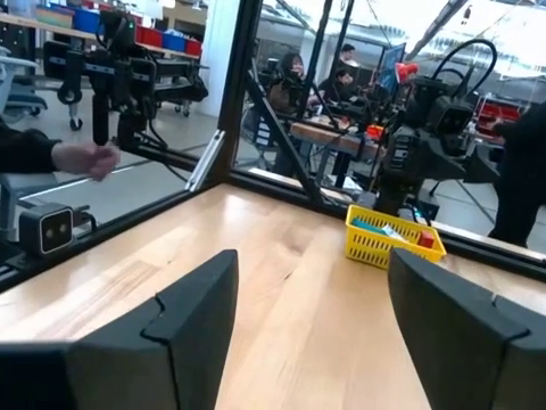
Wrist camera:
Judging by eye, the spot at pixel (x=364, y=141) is 2065 millimeters from the camera.
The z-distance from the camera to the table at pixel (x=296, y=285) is 476 millimeters.
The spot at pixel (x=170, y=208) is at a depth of 626 millimeters.
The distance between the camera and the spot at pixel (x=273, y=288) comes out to 456 millimeters.
